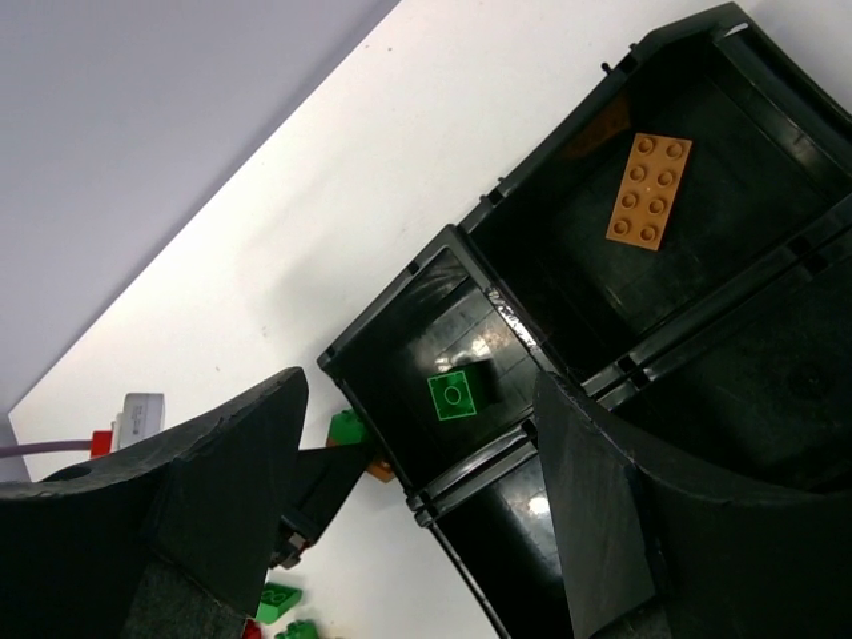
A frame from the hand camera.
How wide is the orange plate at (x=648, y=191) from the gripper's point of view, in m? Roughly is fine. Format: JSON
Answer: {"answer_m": 0.03}
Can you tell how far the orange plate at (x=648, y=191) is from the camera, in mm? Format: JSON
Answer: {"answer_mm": 307}
